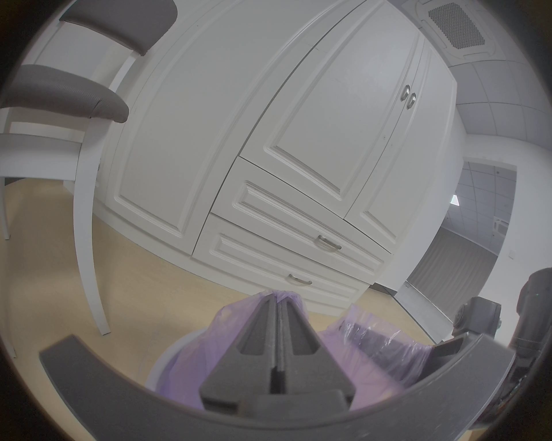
**Question:** What's the z-distance of point (224, 208) from the camera (centimetres)? Just the number.
**Answer:** 42.2

**Question:** How much further away from here is point (375, 242) than point (314, 87) (centimetres)? Just the number.
**Answer:** 20.6

**Question:** Of the two, point (198, 260) and point (384, 304), which one is farther back?
**Answer:** point (384, 304)

**Question:** If I'm looking through this camera, how far away is point (299, 109) (centimetres)? Just the number.
**Answer:** 36.0

**Question:** Please report the distance between the lens and point (287, 187). Report lengths in centimetres. Just the number.
**Answer:** 42.6

**Question:** So how far is point (375, 242) from point (198, 260) (centimetres)? Just the number.
**Answer:** 68.9

